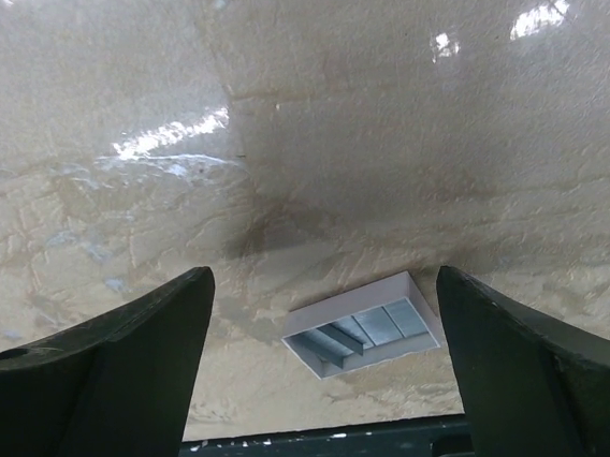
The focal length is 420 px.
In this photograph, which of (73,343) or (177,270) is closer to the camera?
(73,343)

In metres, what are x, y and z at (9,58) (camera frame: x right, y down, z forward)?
(-0.086, -0.049, 0.126)

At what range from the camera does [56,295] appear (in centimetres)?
18.8

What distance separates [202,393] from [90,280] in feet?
0.27

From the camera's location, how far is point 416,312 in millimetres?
151

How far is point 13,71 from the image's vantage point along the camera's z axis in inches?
5.04

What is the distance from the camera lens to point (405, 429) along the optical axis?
213mm

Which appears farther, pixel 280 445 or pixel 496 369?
pixel 280 445

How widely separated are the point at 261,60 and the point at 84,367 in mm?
85

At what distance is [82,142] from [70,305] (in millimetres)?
86

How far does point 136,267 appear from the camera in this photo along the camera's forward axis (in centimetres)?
17.1

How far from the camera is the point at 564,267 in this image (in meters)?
0.14

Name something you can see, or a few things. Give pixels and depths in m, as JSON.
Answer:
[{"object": "small white open box", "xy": [365, 324], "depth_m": 0.163}]

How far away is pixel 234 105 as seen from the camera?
12.5 cm

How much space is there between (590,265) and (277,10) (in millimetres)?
131

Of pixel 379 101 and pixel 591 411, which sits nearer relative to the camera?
pixel 591 411

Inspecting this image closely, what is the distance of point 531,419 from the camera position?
0.263 ft

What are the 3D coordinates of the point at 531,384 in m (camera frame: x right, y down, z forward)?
(0.044, 0.031, 0.080)
